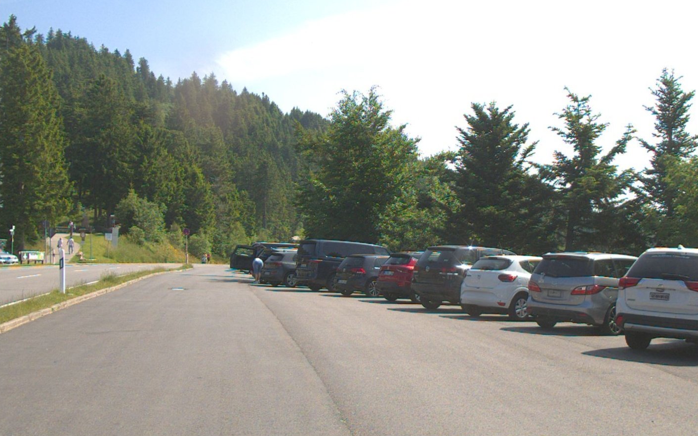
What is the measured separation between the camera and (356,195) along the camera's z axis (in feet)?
130

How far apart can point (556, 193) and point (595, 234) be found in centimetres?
215

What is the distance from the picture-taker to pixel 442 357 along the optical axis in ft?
36.8

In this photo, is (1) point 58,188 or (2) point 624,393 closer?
(2) point 624,393

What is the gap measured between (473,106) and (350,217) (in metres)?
9.47

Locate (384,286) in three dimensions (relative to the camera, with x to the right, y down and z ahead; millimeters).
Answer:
(1104, 2025, 24817)

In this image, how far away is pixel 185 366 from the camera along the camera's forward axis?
9900 millimetres

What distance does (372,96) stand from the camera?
136ft

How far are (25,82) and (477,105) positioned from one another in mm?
49435

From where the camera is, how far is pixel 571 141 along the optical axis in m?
33.9

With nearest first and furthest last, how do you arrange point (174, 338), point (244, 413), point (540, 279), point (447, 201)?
point (244, 413) < point (174, 338) < point (540, 279) < point (447, 201)

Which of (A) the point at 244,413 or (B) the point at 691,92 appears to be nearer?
(A) the point at 244,413

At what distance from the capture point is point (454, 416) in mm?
7244

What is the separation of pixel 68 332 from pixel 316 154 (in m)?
39.0

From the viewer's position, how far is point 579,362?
435 inches

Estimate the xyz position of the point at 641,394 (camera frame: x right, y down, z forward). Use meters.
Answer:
(3.22, 1.85, 8.75)

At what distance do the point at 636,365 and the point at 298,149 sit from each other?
40739 millimetres

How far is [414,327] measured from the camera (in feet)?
51.0

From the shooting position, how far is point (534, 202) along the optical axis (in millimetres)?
33215

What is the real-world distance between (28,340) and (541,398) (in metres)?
7.97

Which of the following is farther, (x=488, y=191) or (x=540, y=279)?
(x=488, y=191)

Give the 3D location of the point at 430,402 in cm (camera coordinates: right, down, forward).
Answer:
(81, 174, 788)

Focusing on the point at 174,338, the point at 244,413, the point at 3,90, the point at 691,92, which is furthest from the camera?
the point at 3,90
